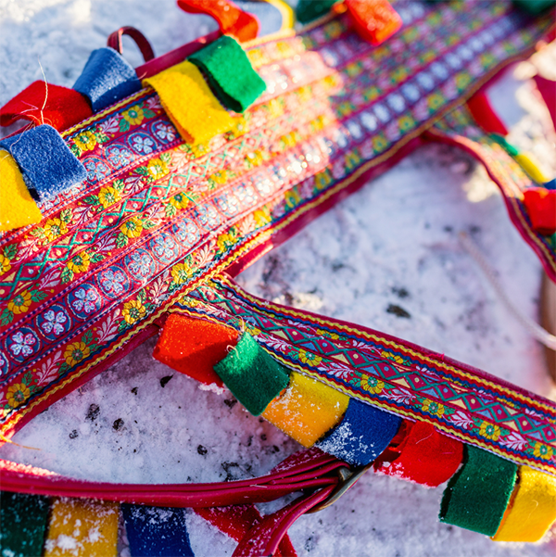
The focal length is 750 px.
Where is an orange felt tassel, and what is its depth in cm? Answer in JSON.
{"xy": [195, 347], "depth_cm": 38.2}
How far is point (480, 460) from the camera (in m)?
0.404
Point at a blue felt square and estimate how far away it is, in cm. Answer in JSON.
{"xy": [360, 434], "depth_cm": 39.3}
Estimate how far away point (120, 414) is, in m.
0.407
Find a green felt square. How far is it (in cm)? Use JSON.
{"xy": [478, 492], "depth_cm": 40.0}
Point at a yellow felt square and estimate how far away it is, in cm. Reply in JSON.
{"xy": [191, 103], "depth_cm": 41.9}
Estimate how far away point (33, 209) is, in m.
0.378
